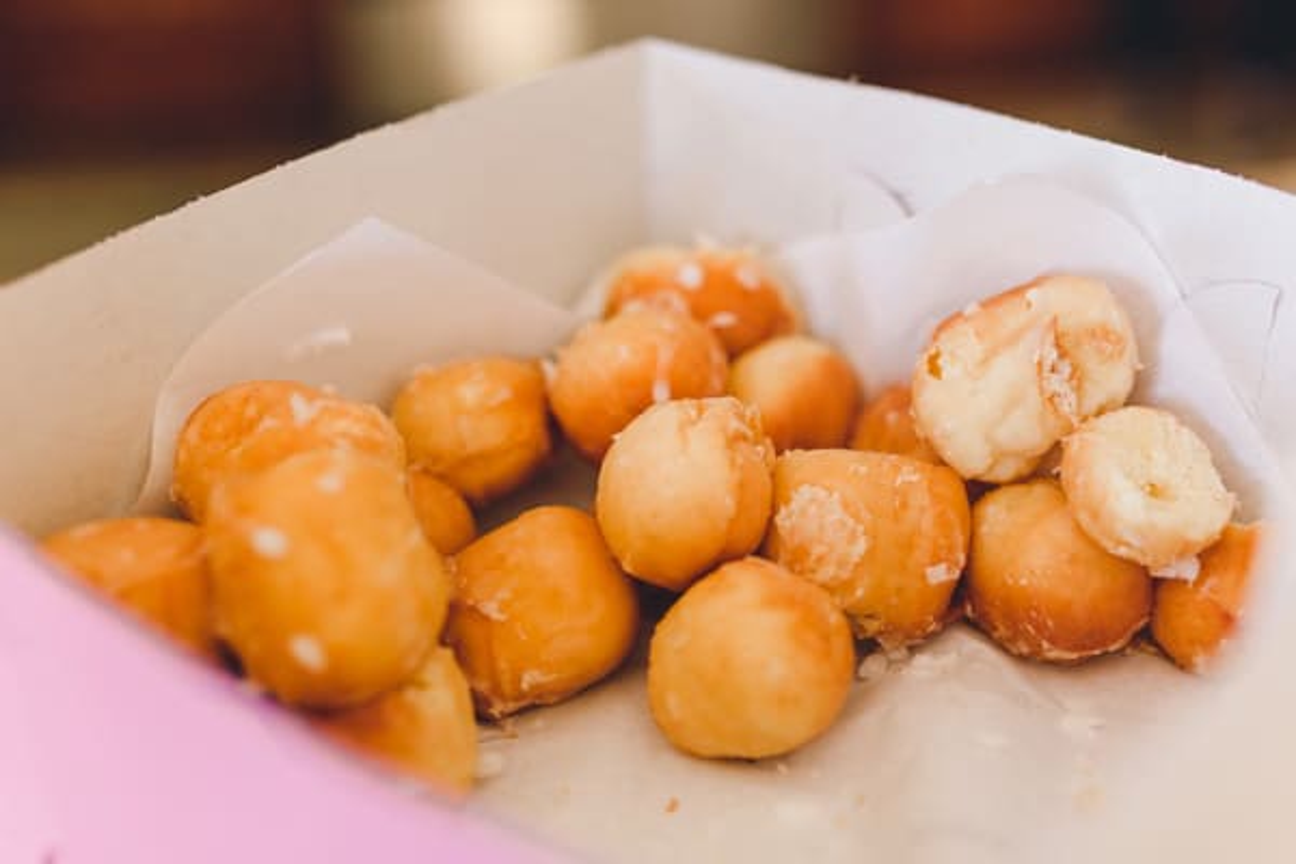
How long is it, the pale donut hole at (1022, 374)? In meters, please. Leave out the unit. 0.039
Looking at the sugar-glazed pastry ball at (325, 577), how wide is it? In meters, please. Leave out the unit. 0.034
